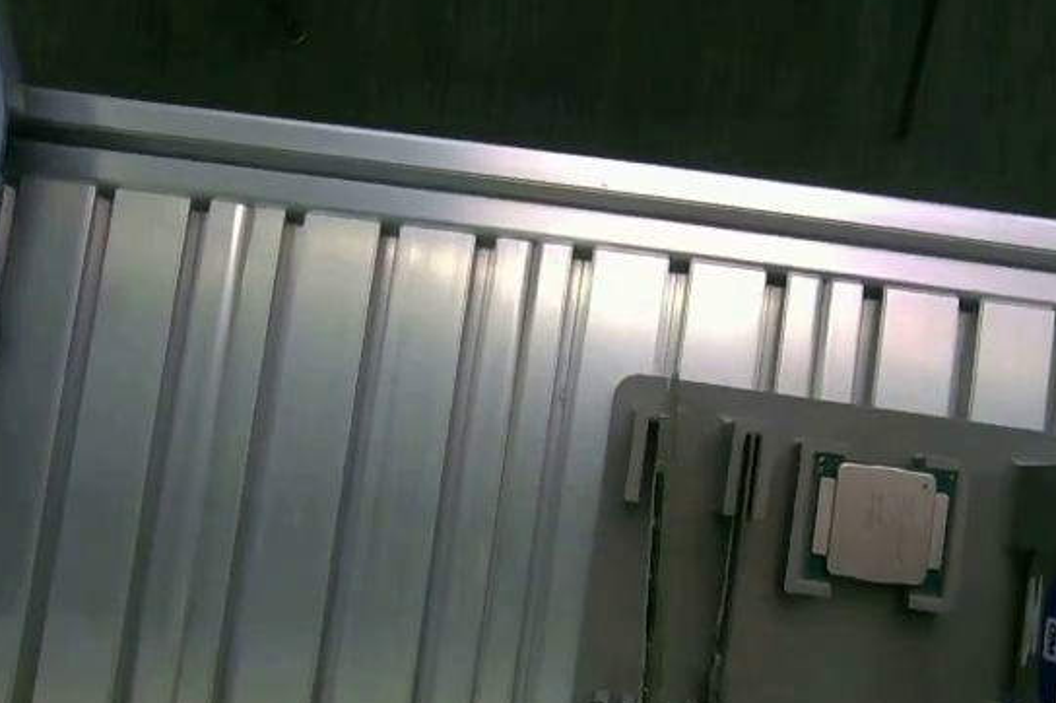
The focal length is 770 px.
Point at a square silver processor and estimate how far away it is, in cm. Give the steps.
Position in the image: (886, 503)
Edge pixels: (874, 582), (890, 469)
Size in the image = sqrt((890 - 874)^2 + (582 - 469)^2) = 114 px
True size: about 4.2 cm
Distance = focal length * true size / size in the image = 770 * 4.2 / 114 = 28.4 cm
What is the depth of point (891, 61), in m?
1.18
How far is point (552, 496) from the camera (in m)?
0.31
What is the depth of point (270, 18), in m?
1.17
